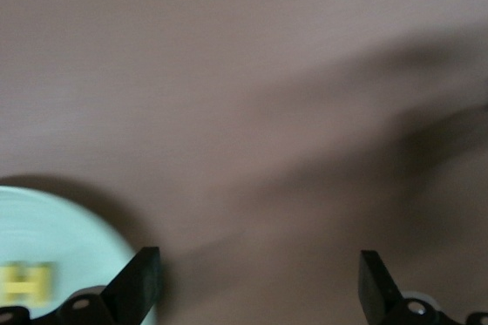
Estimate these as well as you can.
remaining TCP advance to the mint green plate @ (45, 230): 8.5 centimetres
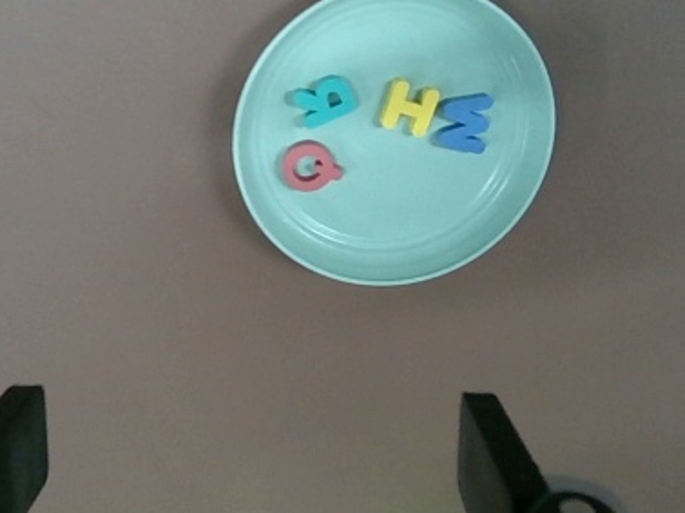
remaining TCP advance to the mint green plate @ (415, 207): 30.9 centimetres
